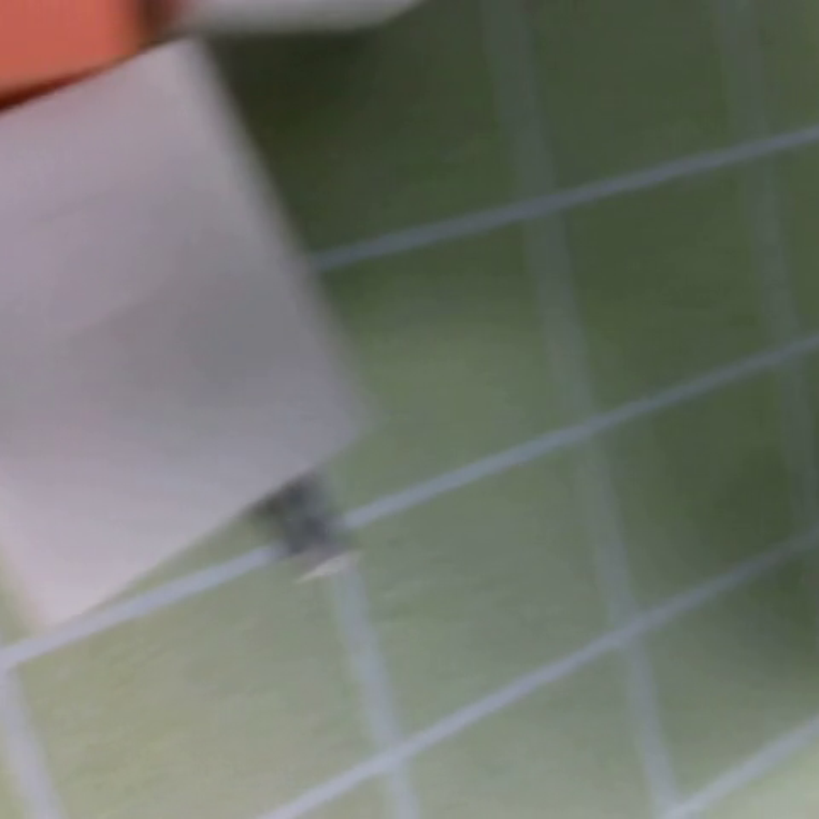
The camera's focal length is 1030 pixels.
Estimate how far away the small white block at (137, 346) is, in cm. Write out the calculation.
Physical size ≈ 5.4 cm
Opposite edges: (58, 93), (198, 537)
Size in pixels = sqrt((198 - 58)^2 + (537 - 93)^2) = 466 px
Distance from the camera = focal length * physical size / size in pixels = 1030 * 5.4 / 466 = 11.9 cm
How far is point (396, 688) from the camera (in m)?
0.17
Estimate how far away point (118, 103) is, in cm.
12.2
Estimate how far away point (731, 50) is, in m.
0.20
